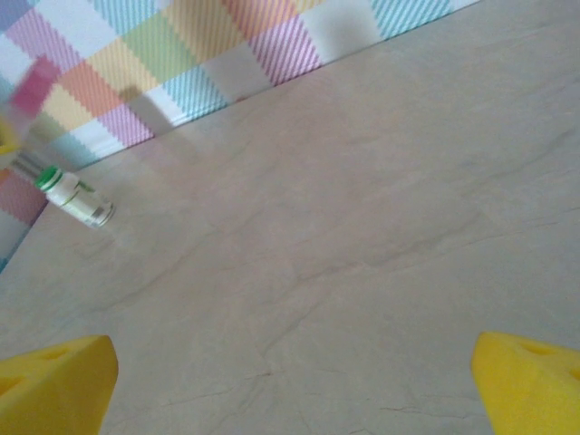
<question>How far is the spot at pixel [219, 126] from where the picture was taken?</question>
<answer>56.7 cm</answer>
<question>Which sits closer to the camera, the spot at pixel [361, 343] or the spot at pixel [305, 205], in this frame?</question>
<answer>The spot at pixel [361, 343]</answer>
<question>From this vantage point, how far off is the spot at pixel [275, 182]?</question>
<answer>41.2 cm</answer>
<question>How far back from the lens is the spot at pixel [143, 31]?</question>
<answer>52.1 cm</answer>
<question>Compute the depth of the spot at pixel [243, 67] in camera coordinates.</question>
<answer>54.3 cm</answer>
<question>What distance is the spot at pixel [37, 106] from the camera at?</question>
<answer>34.5 cm</answer>
